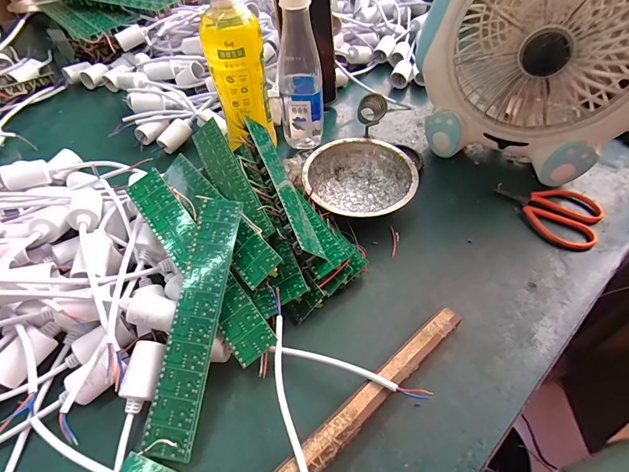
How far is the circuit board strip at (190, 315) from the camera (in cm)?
29.1
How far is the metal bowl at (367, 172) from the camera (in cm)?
42.0
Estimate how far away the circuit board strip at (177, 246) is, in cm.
31.9
